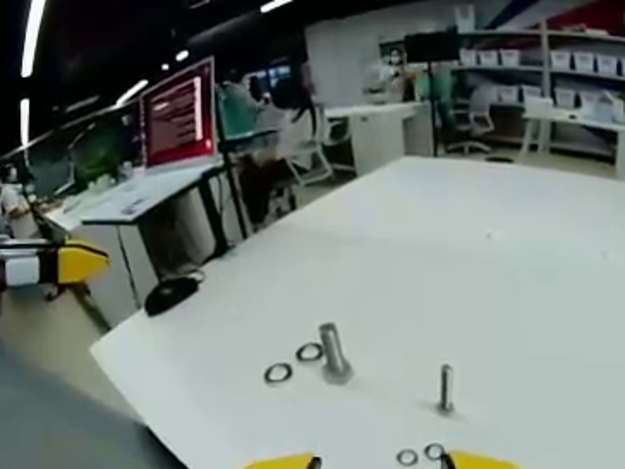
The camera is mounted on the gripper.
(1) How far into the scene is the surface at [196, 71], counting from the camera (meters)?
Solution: 0.78 meters
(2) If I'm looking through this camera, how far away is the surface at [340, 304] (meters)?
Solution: 0.51 meters
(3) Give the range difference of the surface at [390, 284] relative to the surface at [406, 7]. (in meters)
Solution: -4.62 meters
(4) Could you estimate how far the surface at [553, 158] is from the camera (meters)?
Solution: 3.77 meters
